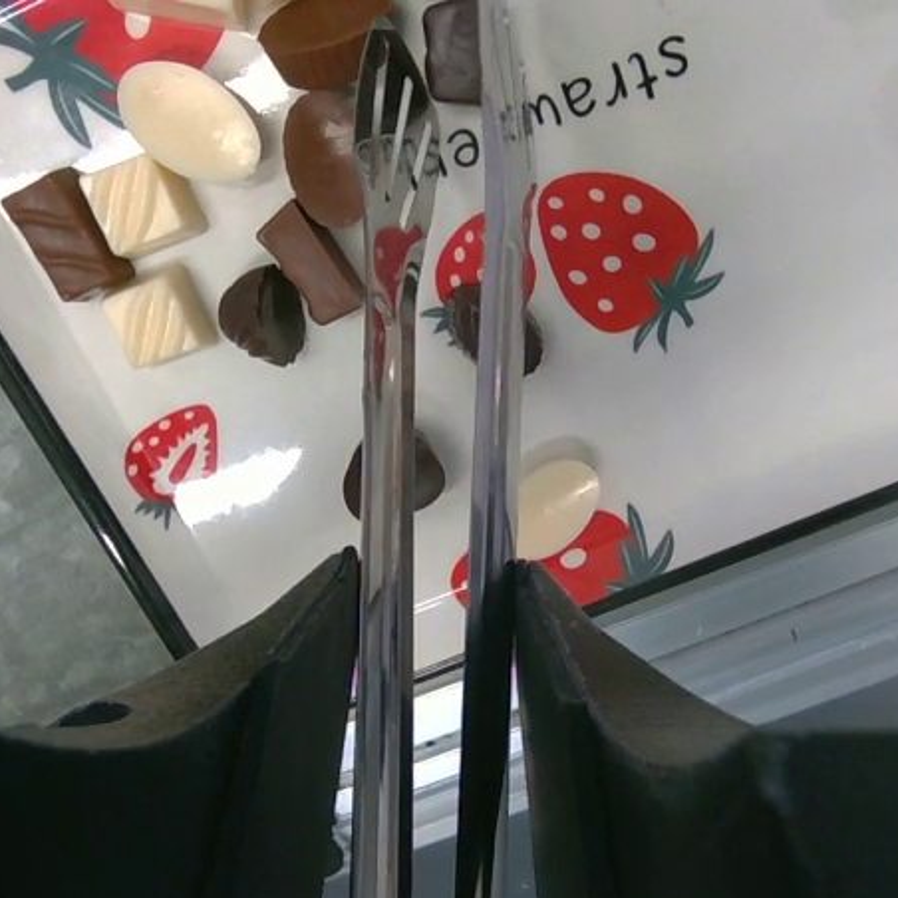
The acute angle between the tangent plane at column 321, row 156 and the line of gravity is 81 degrees.
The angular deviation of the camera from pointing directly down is 18 degrees.
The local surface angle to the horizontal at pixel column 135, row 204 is 1 degree.
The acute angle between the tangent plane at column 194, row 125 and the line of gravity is 81 degrees.
